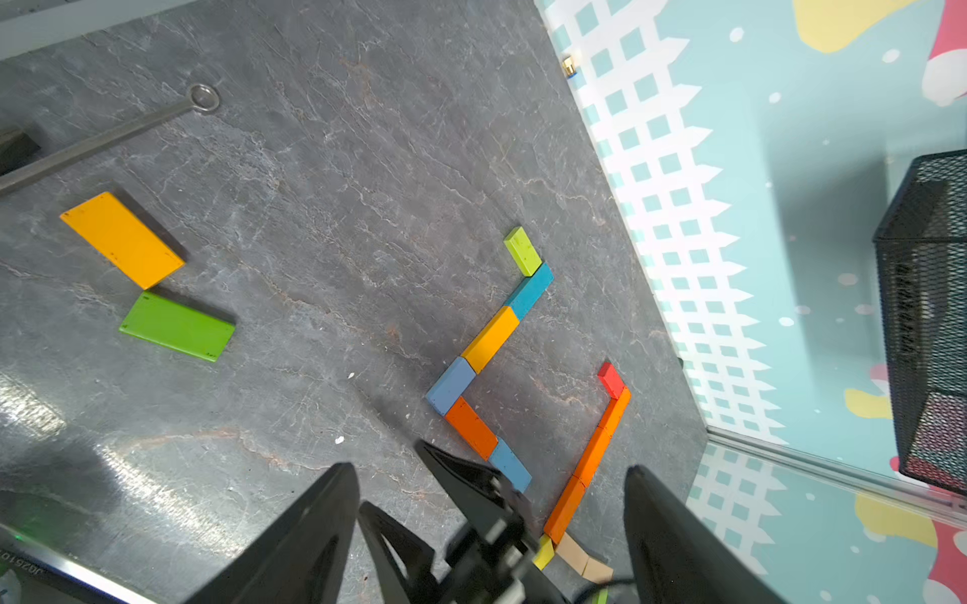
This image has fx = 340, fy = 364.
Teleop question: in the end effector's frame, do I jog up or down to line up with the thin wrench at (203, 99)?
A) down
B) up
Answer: B)
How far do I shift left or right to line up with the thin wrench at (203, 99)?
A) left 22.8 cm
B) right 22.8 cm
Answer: A)
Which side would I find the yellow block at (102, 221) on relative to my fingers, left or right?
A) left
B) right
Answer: A)
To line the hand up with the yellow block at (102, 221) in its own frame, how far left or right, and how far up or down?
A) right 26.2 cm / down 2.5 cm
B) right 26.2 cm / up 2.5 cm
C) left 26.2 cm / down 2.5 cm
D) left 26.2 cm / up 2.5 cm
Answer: D)
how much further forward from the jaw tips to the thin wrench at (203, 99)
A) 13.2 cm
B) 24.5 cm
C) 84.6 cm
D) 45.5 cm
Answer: B)
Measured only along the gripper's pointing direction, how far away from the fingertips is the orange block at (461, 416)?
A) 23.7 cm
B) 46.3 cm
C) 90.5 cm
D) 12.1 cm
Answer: A)
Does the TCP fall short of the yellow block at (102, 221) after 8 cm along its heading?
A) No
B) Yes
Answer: B)
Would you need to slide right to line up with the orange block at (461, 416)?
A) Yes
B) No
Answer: B)
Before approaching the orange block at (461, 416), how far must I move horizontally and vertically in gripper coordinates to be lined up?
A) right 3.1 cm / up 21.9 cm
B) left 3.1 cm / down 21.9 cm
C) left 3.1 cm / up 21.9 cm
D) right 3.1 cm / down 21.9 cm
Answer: B)
